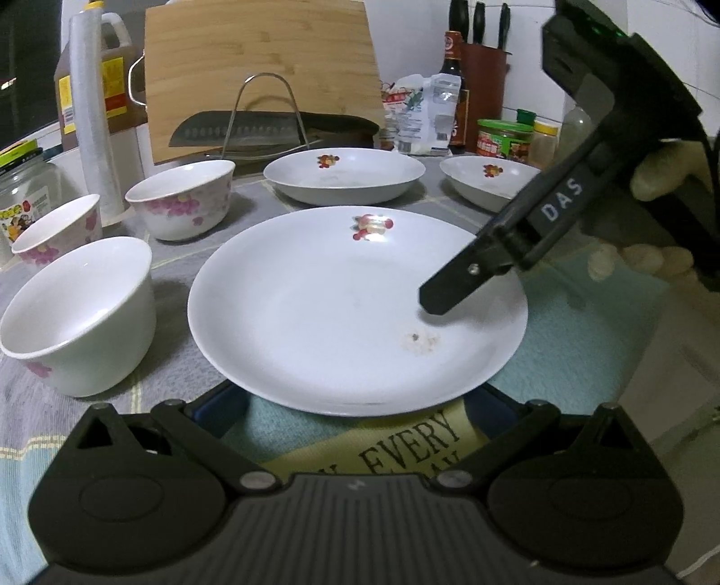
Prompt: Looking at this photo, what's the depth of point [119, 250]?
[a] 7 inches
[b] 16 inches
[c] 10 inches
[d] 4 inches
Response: a

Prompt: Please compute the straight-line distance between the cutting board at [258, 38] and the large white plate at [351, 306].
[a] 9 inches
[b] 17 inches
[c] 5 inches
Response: b

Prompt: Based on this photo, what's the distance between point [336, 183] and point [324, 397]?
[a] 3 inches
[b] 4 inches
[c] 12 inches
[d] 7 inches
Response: c

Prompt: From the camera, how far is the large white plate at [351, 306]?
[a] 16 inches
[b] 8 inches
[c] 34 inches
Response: b

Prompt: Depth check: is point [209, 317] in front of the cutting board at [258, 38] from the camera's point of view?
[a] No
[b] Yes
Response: b

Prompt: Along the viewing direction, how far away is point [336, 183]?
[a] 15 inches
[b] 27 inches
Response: a

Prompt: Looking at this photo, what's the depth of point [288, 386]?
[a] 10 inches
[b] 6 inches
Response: b

